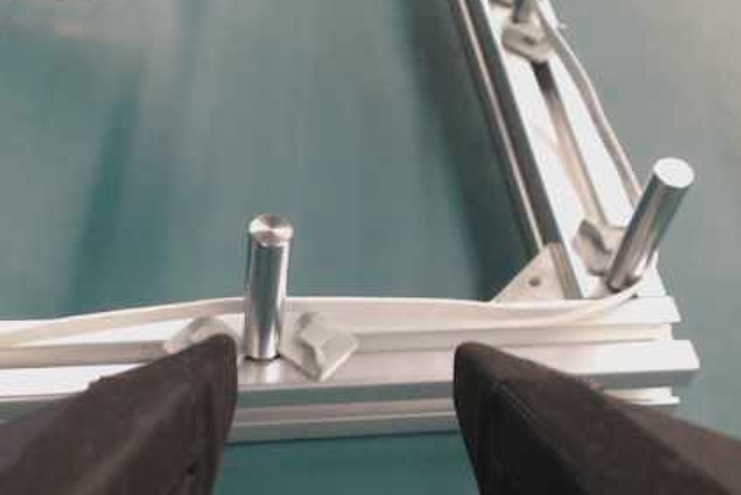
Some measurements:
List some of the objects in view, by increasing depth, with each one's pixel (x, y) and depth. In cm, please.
- silver metal peg: [270, 236]; 30.4 cm
- silver metal peg: [671, 180]; 33.4 cm
- white cable: [535, 314]; 36.5 cm

